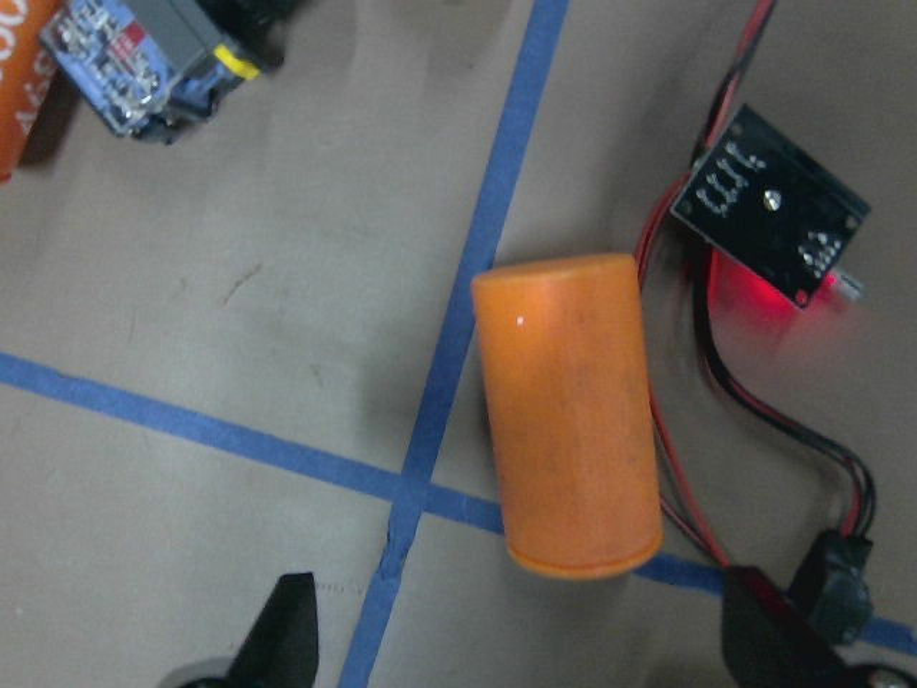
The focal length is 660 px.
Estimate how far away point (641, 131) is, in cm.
20.0
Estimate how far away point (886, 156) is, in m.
0.20
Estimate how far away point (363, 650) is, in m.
0.23
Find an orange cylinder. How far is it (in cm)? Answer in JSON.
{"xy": [559, 321], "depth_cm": 16.9}
